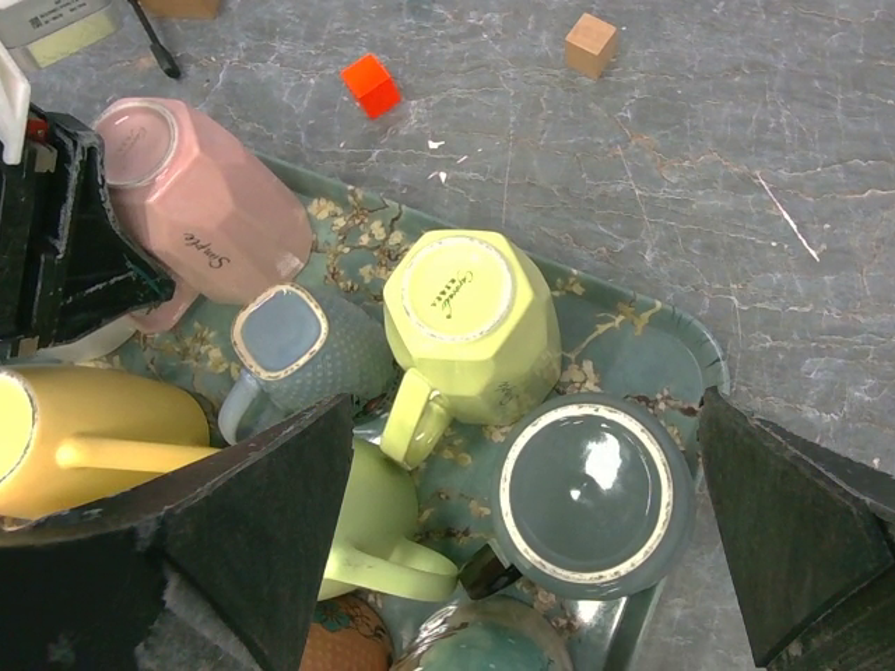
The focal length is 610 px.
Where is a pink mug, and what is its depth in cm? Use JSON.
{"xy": [206, 208], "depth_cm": 29.3}
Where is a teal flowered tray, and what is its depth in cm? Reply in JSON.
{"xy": [627, 329], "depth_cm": 35.7}
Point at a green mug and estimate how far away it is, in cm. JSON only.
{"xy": [379, 562], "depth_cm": 25.6}
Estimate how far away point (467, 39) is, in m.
0.42
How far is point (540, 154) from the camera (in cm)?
39.6
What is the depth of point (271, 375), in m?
0.27
